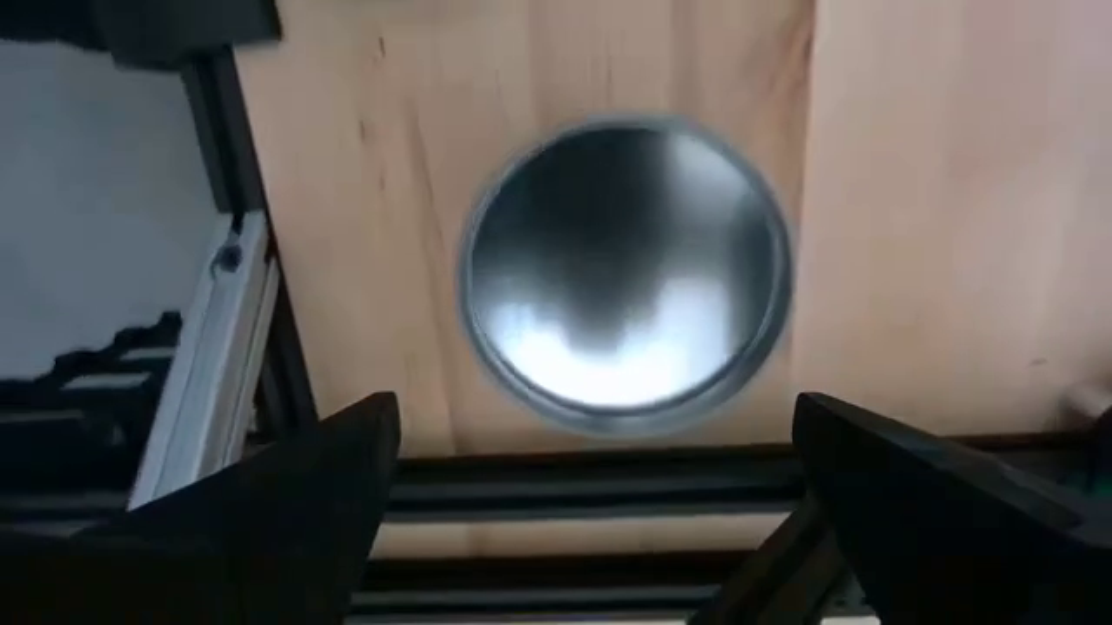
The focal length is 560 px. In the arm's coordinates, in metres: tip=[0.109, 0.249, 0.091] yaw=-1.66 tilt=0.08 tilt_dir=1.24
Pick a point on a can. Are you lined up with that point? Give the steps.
Can: pixel (628, 275)
Where the gripper would land: (602, 277)
Gap right in the image ~ 0.009 m
Gap up in the image ~ 0.001 m
Image right, in the arm's axes = (cos(yaw), sin(yaw)) = (cos(-1.66), sin(-1.66)) = (-0.089, -0.996)
Image up, in the arm's axes = (-sin(yaw), cos(yaw)) = (0.996, -0.089)
Move = gap right * image right + gap up * image up = 0.009 * (-0.089, -0.996) + 0.001 * (0.996, -0.089) = (0.000, -0.009) m
Goal = tip + move = (0.109, 0.249) + (0.000, -0.009) = (0.109, 0.240) m
Length of the move = sqrt(0.000**2 + (-0.009)**2) = 0.009 m
Lined up (within 0.02 m)? 0.009 < 0.02, so yes
